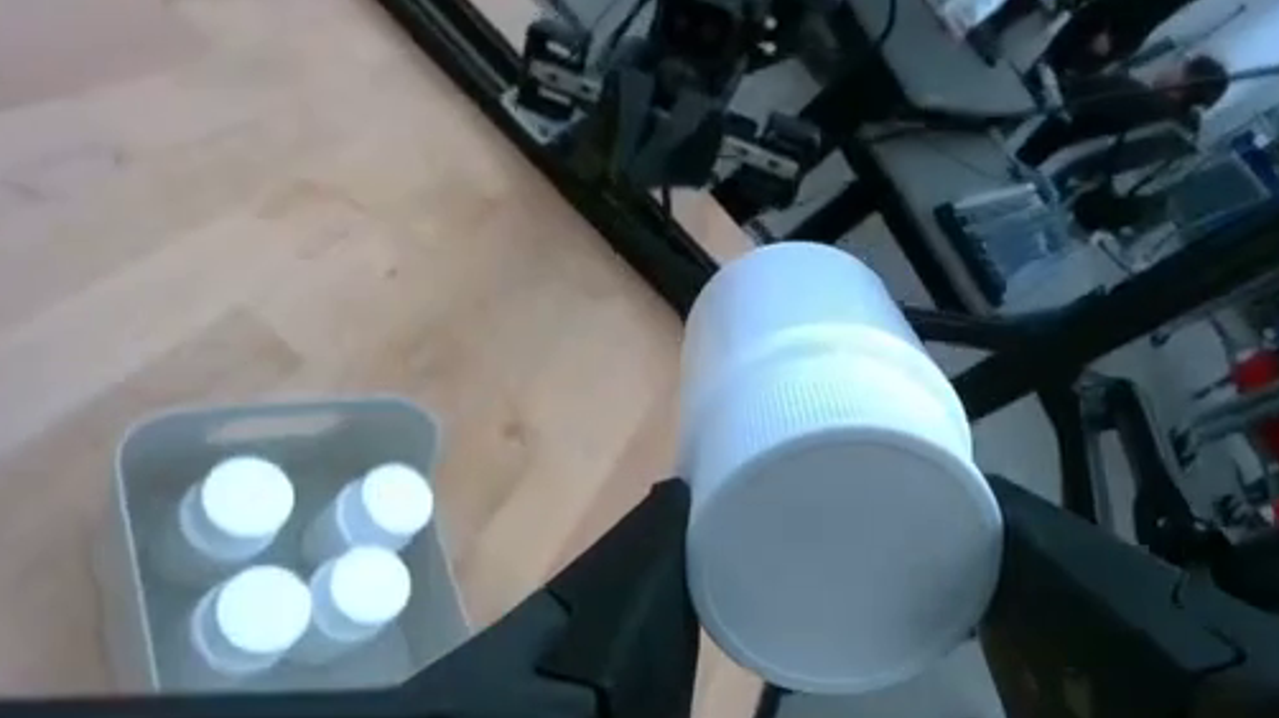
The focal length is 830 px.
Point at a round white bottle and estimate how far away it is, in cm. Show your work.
Location: (360, 581)
Edges: (321, 568), (363, 641)
Size in the image = sqrt((363 - 321)**2 + (641 - 568)**2) = 84 px
Real size ~ 3.7 cm
Distance from the camera = focal length * real size / size in the image = 830 * 3.7 / 84 = 36.6 cm
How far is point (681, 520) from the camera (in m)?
0.091
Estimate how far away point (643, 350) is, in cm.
69.6
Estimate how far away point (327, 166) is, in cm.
55.4
